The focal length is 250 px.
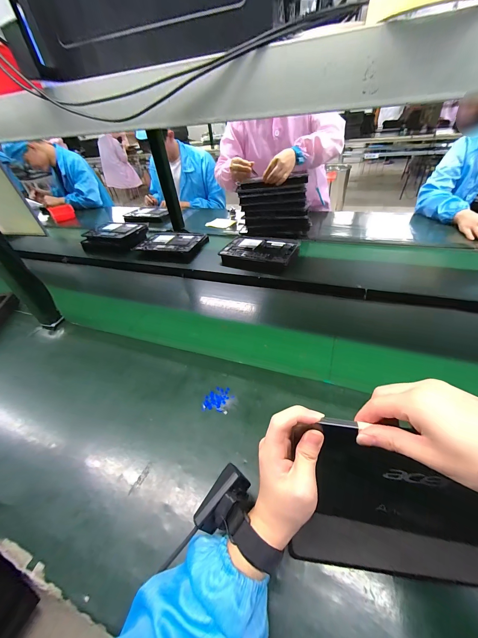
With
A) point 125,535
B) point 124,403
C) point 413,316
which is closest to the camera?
point 125,535

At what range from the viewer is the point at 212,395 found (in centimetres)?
48.0

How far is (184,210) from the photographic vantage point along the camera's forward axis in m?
1.515

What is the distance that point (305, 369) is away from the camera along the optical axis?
0.512 m

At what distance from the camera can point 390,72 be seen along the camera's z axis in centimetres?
20.1

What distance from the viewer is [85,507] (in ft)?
1.194

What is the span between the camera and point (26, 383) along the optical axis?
61.5 centimetres

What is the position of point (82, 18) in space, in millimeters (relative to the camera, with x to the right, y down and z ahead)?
(-166, -320, 266)

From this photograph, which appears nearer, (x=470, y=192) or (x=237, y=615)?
(x=237, y=615)

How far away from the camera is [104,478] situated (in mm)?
395

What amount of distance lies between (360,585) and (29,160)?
221.9 cm

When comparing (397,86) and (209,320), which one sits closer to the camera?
(397,86)

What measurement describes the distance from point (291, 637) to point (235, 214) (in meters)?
1.274

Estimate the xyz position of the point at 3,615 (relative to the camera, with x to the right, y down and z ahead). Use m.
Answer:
(-0.640, 0.803, 0.677)

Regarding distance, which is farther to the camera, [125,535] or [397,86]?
[125,535]

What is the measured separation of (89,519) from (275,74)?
0.576 meters

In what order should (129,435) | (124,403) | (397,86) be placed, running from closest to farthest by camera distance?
(397,86), (129,435), (124,403)

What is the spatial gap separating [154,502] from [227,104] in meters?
0.510

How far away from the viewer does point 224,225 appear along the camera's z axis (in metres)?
1.201

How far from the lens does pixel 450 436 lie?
17.9cm

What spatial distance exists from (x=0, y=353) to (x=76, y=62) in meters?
0.666

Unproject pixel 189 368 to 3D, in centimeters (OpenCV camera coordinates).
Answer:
(-10.6, 10.4, 52.9)

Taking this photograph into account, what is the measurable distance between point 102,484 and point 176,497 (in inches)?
4.78
